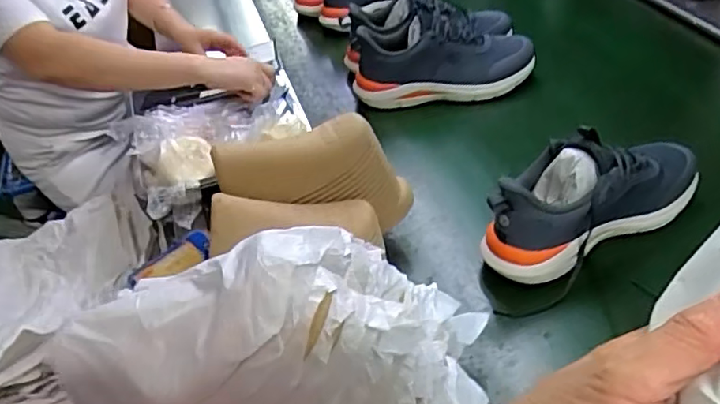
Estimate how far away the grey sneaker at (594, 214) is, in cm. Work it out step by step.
Edges: (481, 253), (692, 151)
Actual size across the line of sight ≈ 29.0 cm
Apparent size = √((692 − 481)² + (253 − 151)²) = 234 px
Focal length ≈ 600 px
Depth = focal length × actual size / apparent size = 600 × 29.0 / 234 = 74.4 cm
